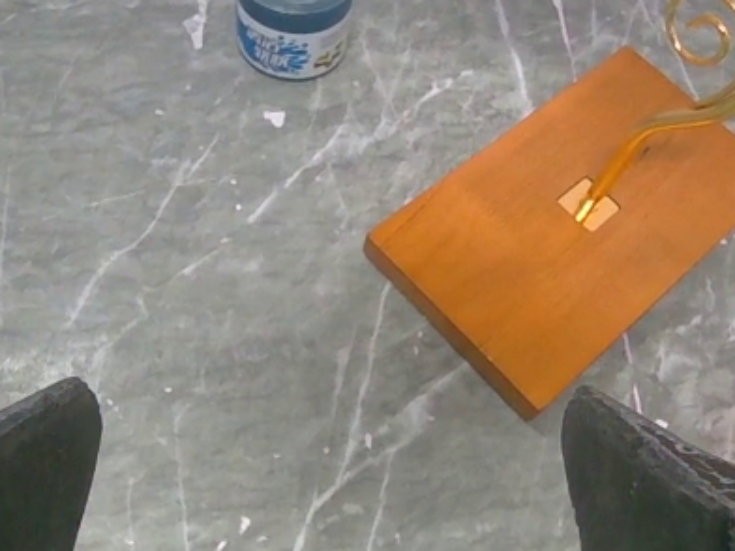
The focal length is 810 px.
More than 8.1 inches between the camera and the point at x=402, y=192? Yes.
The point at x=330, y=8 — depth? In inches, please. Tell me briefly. Approximately 16.7 inches.
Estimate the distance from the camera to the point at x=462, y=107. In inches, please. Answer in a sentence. It's roughly 18.6 inches from the lens.
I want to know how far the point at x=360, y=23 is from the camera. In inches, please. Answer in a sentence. The point at x=360, y=23 sits about 19.4 inches away.
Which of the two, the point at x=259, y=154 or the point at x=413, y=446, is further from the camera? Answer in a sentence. The point at x=259, y=154 sits farther back.
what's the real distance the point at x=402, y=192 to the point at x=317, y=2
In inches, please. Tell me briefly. ~4.2 inches
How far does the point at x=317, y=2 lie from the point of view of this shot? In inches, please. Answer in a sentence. It's roughly 16.4 inches from the lens.
